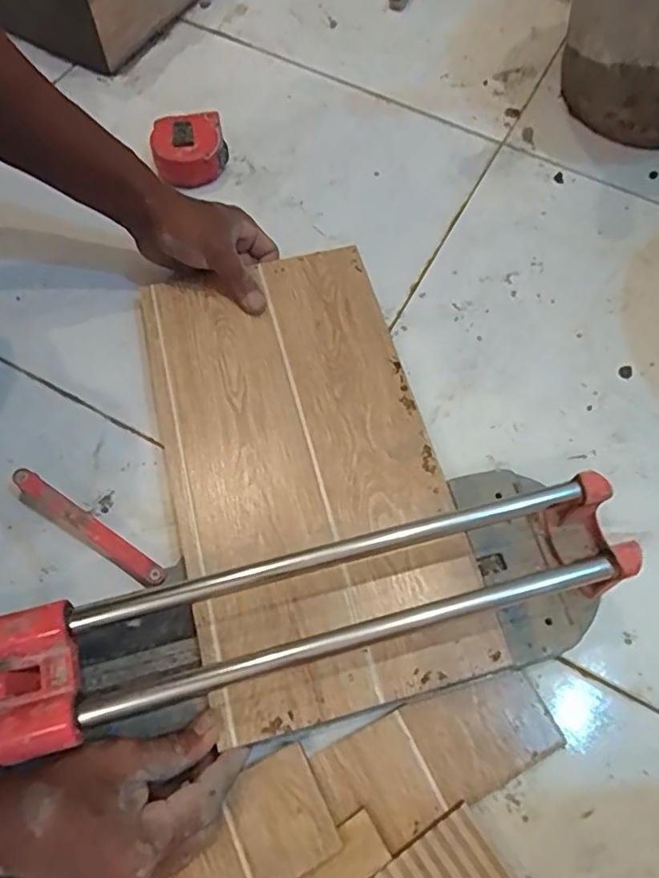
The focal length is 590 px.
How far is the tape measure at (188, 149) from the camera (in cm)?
62.8
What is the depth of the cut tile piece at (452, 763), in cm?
41.5
